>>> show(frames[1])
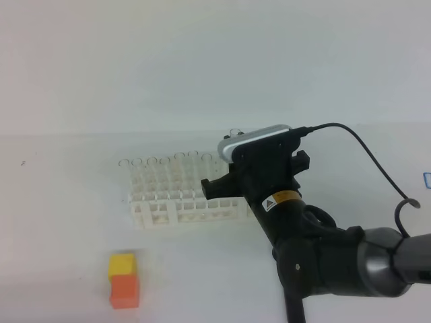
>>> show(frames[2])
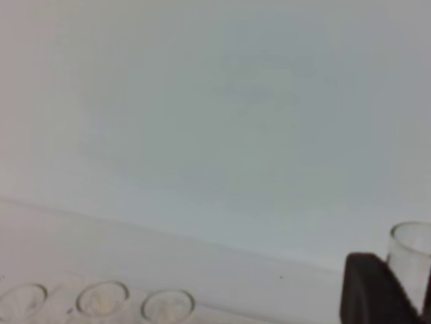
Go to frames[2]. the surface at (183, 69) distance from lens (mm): 351
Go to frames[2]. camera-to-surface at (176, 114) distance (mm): 369
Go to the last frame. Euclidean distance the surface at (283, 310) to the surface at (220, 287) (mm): 52
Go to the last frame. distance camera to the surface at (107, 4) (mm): 343
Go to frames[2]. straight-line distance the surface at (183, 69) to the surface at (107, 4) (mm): 71
